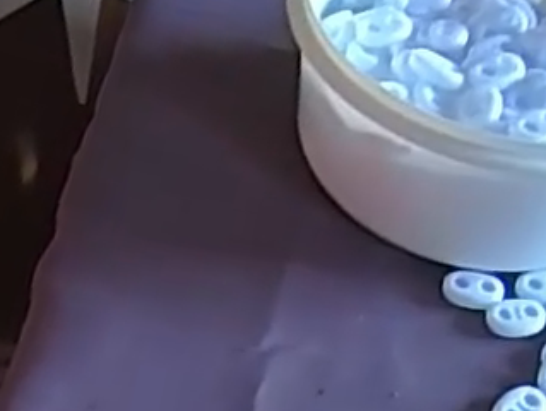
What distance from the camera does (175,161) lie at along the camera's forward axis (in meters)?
0.437

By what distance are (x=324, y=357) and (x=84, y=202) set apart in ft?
0.381

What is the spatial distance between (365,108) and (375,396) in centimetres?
9.9

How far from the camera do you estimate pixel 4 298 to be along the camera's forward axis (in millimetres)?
775

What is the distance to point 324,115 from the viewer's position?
15.63 inches

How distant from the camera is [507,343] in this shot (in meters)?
0.389

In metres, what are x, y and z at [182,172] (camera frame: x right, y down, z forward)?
(-0.036, -0.013, 0.434)

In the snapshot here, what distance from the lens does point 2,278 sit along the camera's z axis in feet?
2.528

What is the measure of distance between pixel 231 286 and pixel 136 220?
0.168 feet

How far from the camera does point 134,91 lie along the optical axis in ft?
1.522

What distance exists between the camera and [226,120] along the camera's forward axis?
0.452 metres

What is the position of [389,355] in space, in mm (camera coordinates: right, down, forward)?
(42, 54, 381)

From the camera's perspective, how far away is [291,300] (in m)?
0.394

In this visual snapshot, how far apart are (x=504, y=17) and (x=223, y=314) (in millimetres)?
160

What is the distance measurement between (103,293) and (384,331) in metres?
0.104

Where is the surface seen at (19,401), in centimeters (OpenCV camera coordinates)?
(-8.4, 6.5, 35.5)

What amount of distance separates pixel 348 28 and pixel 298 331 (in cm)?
12.2

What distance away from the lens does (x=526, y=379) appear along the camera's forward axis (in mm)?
375
